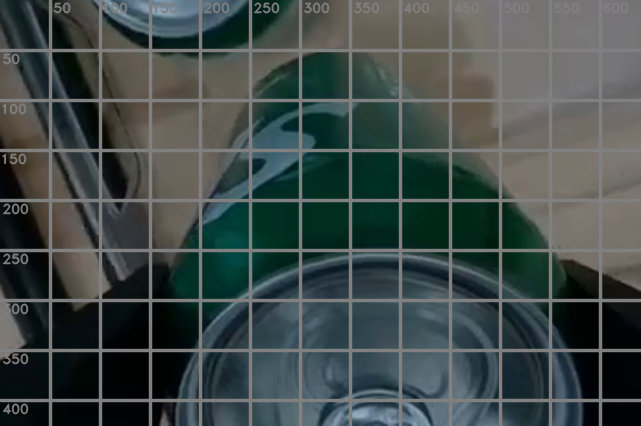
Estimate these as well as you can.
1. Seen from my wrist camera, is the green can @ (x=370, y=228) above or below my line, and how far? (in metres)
up 0.025 m
